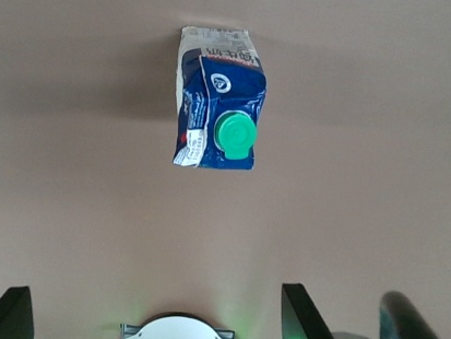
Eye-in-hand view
**Question:** In the camera image, which side of the gripper is the green cap near (234,130) on: left or right?
**Answer:** right

**Question:** Do the jaws appear to the right of the blue milk carton near (222,85)? (Y/N)
**Answer:** N

**Question:** what vertical direction in the picture gets the gripper away from the green cap near (234,130), down or up?
**Answer:** down

